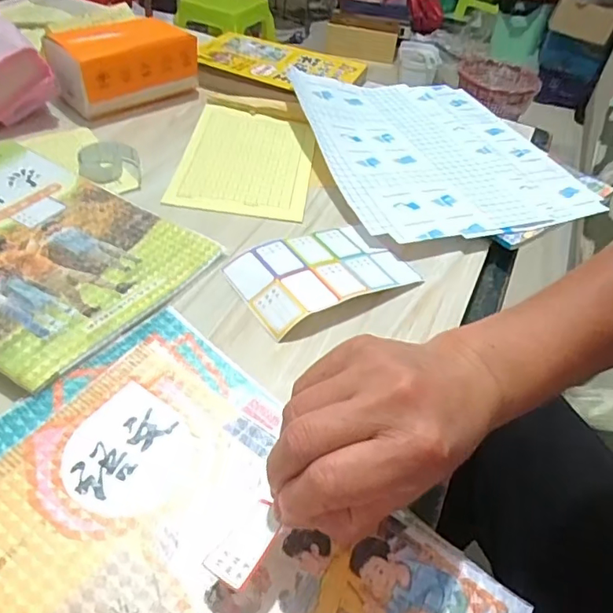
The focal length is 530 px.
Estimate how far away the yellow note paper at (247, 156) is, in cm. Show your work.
Opposite edges: (183, 154), (310, 177)
Physical size ~ 13.3 cm
Apparent size = sqrt((310 - 183)**2 + (177 - 154)**2) = 129 px
Depth = focal length * physical size / apparent size = 530 * 13.3 / 129 = 54.6 cm
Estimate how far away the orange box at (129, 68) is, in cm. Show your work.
Opposite edges: (52, 71), (197, 46)
Physical size ~ 16.8 cm
Apparent size = sqrt((197 - 52)**2 + (71 - 46)**2) = 147 px
Depth = focal length * physical size / apparent size = 530 * 16.8 / 147 = 60.6 cm
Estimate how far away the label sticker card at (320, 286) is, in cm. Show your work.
Opposite edges: (223, 269), (421, 281)
Physical size ~ 16.0 cm
Apparent size = sqrt((421 - 223)**2 + (281 - 269)**2) = 198 px
Depth = focal length * physical size / apparent size = 530 * 16.0 / 198 = 42.8 cm
